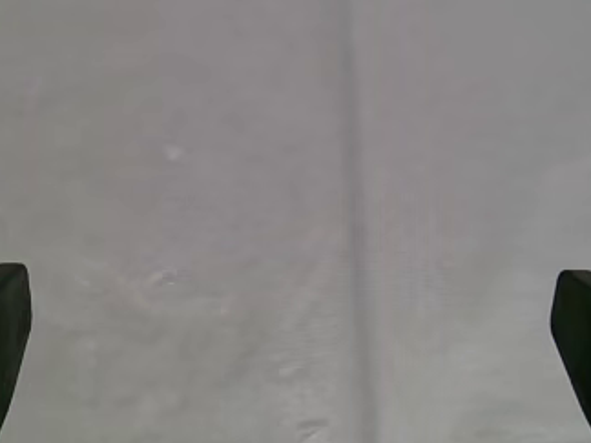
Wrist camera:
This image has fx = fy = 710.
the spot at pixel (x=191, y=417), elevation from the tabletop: 0.0 cm
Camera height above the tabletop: 27.9 cm
